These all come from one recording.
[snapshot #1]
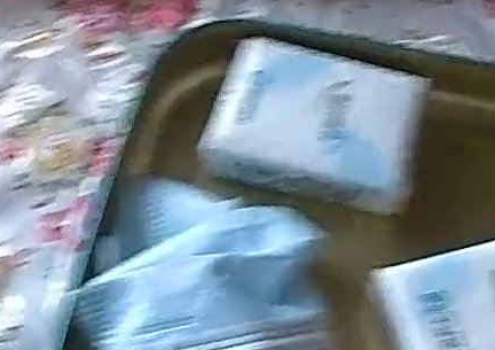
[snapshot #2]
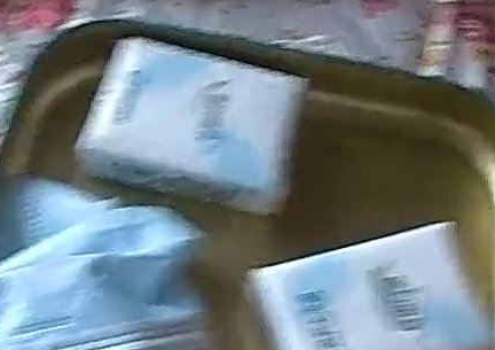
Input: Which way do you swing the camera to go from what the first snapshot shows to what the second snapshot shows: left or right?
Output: Right
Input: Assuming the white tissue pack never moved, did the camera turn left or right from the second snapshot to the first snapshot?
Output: Left
